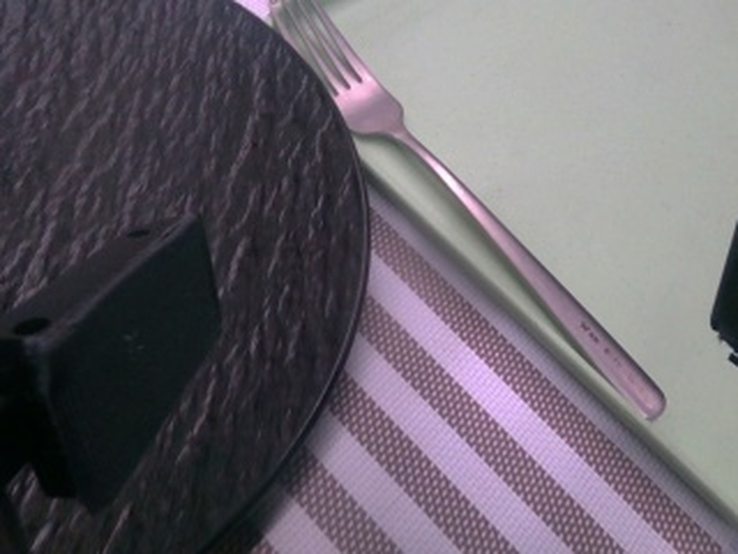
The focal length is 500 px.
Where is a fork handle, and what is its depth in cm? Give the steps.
Location: (605, 354)
Edges: (393, 132), (658, 411)
Apparent span = sqrt((658 - 393)^2 + (411 - 132)^2) = 385 px
Real span: about 13.2 cm
Depth = focal length * real span / apparent span = 500 * 13.2 / 385 = 17.1 cm
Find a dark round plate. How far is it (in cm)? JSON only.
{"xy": [139, 111], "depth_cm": 16.0}
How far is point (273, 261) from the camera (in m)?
0.15
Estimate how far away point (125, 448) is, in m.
0.07
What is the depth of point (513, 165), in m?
0.19
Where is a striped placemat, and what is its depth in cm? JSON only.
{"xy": [464, 455], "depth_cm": 15.1}
